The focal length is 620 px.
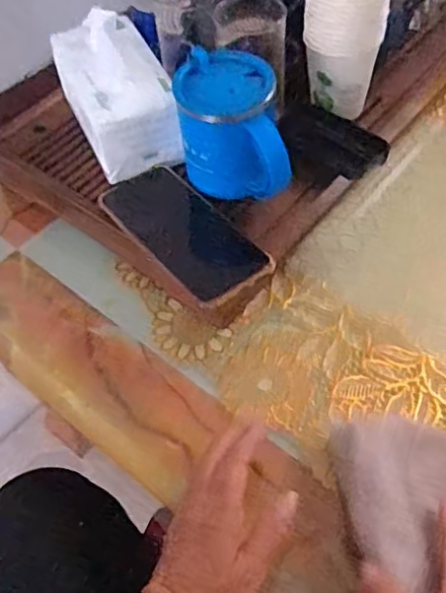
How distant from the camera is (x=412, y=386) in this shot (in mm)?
520

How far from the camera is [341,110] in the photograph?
62.0 centimetres

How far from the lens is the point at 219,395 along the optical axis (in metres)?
0.526

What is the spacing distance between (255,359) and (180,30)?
316mm

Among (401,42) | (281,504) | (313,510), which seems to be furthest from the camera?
(401,42)

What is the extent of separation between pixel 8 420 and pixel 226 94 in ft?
2.359

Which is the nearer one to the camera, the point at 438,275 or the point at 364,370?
the point at 364,370

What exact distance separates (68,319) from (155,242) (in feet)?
0.375

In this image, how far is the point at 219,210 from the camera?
22.80 inches

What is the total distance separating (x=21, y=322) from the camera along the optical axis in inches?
22.49

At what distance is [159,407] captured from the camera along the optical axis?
0.522 m

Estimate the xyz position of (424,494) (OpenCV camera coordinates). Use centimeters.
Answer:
(14.3, 14.0, 43.7)

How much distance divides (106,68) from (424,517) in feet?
1.451

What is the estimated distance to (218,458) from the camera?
432 millimetres

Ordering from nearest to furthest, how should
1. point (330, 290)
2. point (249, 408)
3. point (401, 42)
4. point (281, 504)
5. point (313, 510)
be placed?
point (281, 504) → point (313, 510) → point (249, 408) → point (330, 290) → point (401, 42)

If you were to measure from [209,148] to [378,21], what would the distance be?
0.195 meters

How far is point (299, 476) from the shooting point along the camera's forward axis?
478 mm

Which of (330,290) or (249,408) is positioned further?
(330,290)

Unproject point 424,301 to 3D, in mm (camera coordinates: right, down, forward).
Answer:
(187, 5, 576)

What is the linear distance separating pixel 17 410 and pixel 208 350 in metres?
0.589

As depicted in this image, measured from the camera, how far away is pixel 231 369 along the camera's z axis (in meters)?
0.540

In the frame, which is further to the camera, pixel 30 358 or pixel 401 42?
pixel 401 42

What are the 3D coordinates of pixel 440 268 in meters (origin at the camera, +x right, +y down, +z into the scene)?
(0.210, -0.027, 0.599)
